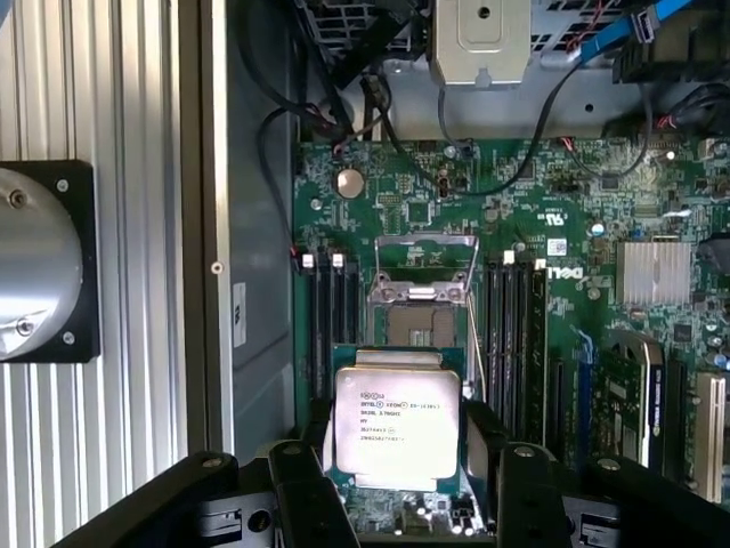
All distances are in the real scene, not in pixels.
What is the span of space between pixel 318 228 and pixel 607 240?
0.667 feet

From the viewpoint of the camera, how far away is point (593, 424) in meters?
0.298

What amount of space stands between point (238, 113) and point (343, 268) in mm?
136

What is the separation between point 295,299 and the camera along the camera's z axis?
1.076ft

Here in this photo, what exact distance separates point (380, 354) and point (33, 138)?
36.7 cm

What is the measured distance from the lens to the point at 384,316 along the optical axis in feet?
1.057

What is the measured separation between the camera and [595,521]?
91 mm

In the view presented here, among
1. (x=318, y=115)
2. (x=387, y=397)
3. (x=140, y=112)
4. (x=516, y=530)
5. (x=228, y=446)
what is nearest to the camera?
(x=516, y=530)

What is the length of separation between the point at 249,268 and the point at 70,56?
271 millimetres

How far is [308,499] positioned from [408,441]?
0.065 metres

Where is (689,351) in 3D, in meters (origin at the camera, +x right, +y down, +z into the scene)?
(0.228, 0.050, 0.312)

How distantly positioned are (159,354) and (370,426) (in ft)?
0.912

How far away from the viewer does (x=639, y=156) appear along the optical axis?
11.60 inches

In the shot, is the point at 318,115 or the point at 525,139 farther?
the point at 525,139

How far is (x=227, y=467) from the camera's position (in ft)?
0.318

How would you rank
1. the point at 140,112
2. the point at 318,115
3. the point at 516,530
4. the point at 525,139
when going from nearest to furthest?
the point at 516,530
the point at 318,115
the point at 525,139
the point at 140,112

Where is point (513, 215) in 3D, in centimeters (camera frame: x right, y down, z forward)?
(10.5, -4.5, 31.5)

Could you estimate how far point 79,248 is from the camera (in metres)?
0.348

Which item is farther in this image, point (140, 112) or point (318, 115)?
point (140, 112)

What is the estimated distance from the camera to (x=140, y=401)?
0.366 m

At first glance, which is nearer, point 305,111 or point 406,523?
point 305,111

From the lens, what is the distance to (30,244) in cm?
31.3

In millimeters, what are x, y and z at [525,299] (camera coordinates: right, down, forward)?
(113, 14, 314)
